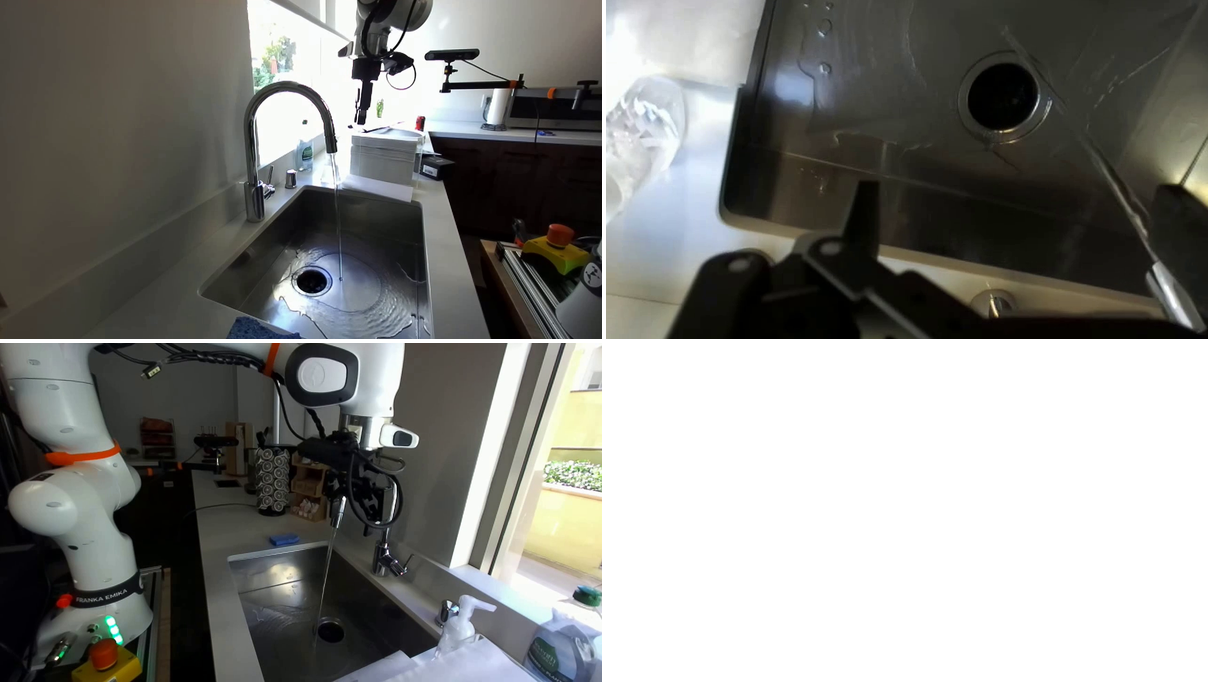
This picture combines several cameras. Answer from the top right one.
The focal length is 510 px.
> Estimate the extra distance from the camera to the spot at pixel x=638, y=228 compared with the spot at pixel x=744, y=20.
3.8 inches
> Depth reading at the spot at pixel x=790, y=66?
22.6 inches
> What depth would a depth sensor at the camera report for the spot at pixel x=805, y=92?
23.2 inches
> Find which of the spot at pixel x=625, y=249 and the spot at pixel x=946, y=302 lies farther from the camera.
the spot at pixel x=625, y=249
